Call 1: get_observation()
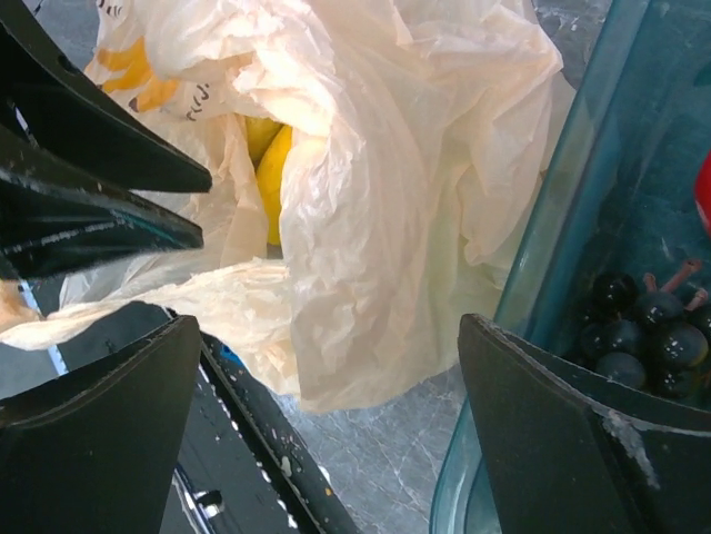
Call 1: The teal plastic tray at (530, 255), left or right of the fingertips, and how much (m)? right by 0.082 metres
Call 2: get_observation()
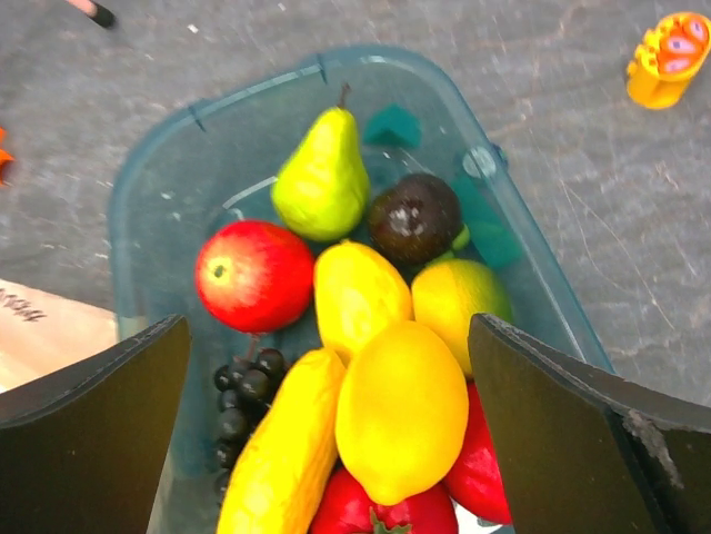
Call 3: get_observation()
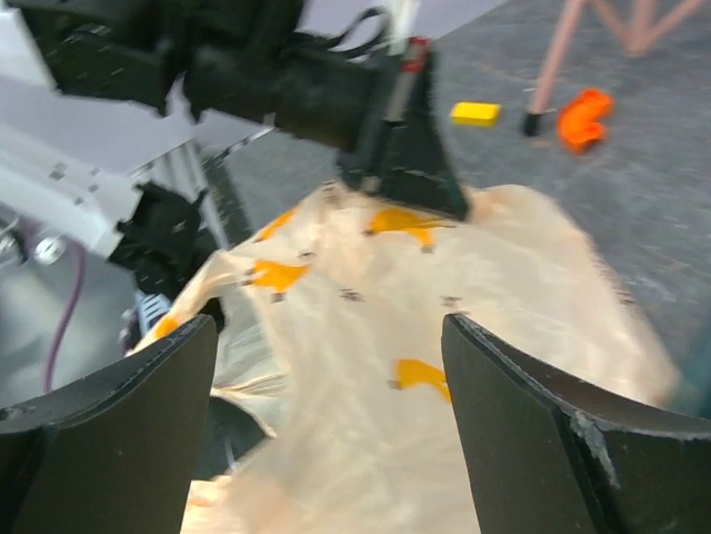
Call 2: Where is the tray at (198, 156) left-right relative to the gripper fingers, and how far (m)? left by 0.102 metres
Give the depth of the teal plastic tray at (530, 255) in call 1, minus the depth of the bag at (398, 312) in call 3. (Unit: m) -0.072 metres
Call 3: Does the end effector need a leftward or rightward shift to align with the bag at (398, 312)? right
